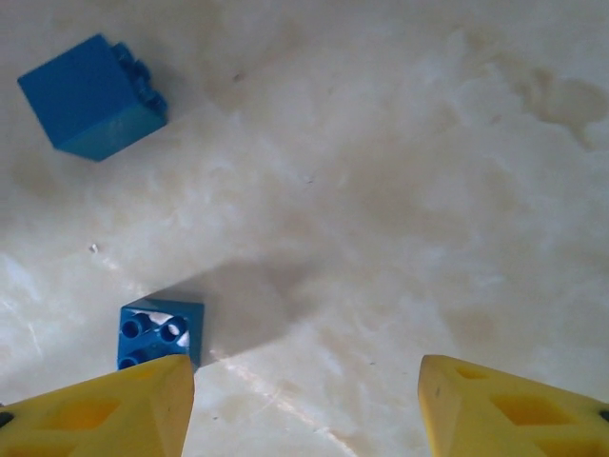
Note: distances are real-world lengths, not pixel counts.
How far do you reckon pixel [217, 324] is from pixel [243, 129]? A rough figure will do.
About 93 millimeters
Could you figure out which of pixel [474, 411] and the bigger blue brick near [92, 95] is farther away?
The bigger blue brick near [92, 95]
What's the depth to pixel [329, 136]? A rough figure will do.
About 176 millimeters
Can you measure the bigger blue brick near [92, 95] to the small blue brick near [159, 333]? A rough figure will do.
About 99 millimeters
From this vantage point, how far off is the small blue brick near [159, 333]? A rough figure will do.
About 154 millimeters
Less than 400 millimeters between the lens and pixel [343, 254]? Answer yes or no.
Yes
how about pixel [217, 324], is it farther than 310 millimeters from the camera
Answer yes or no.
No
Tell me how far it is between pixel [329, 136] and pixel [343, 254]. A rough figure will do.
About 56 millimeters
